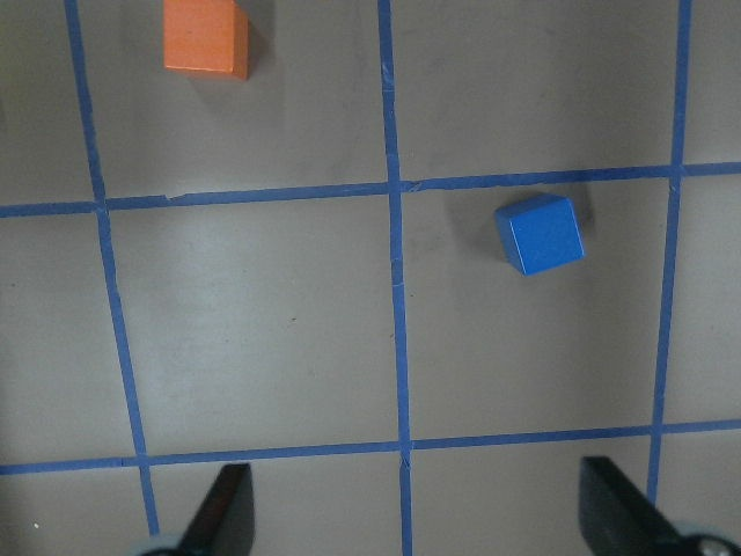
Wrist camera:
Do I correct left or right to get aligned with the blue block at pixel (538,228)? My answer: right.
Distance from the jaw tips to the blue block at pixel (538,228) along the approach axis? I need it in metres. Around 0.259 metres to go.
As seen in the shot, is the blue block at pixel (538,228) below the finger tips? No.
